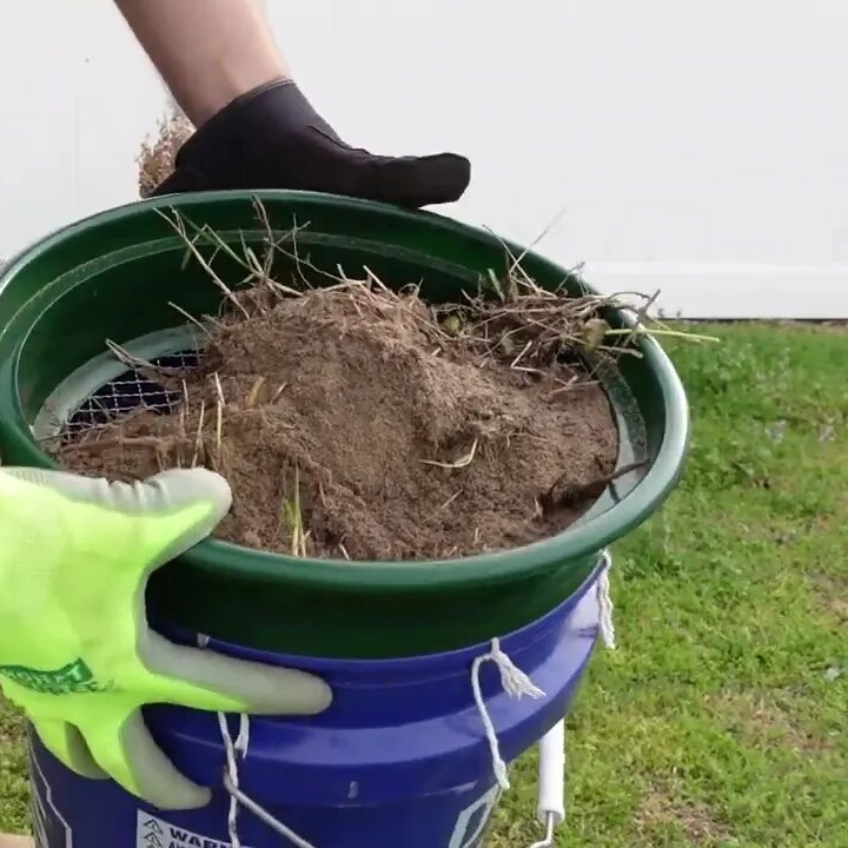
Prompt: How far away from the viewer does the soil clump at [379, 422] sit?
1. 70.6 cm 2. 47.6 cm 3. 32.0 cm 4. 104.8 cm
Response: 4

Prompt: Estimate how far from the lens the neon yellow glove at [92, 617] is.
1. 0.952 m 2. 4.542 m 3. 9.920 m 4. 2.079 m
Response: 1

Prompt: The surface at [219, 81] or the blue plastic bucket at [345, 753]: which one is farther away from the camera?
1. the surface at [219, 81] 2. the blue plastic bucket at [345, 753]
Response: 1

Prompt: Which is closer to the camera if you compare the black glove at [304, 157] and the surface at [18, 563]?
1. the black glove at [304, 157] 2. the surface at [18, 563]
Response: 2

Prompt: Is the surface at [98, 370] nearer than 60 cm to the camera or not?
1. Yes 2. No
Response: 2

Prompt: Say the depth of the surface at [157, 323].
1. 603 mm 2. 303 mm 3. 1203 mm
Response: 3

